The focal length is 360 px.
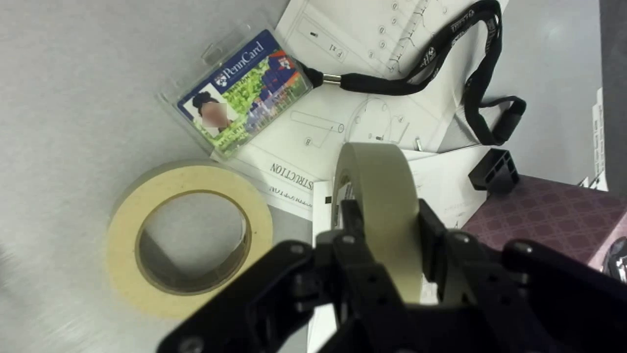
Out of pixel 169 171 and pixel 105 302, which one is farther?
pixel 105 302

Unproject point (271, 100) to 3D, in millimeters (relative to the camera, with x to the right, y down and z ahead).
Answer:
(-34, -60, 280)

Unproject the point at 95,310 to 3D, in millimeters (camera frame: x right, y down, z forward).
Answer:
(-163, 99, 266)

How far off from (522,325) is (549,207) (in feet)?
1.237

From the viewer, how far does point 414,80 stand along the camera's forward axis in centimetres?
34.9

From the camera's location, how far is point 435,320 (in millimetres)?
91

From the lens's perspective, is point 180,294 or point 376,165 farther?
point 180,294

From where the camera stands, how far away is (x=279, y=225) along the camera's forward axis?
1.051 ft

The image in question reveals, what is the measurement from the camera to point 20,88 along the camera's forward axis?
0.727ft

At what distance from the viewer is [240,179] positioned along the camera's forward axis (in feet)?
0.888

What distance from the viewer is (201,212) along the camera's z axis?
0.288m

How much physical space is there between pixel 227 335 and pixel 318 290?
0.138 feet

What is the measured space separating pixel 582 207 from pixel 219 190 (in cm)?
36.0

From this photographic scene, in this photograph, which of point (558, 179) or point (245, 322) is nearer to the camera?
point (245, 322)

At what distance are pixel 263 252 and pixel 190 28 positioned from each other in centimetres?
17.6

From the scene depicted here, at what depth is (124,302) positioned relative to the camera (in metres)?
0.275

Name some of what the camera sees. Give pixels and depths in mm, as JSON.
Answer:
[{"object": "black woven lanyard", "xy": [382, 84], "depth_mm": 319}, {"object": "near-identical cream tape roll", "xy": [196, 179], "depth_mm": 256}]

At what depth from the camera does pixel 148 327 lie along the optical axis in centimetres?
28.7
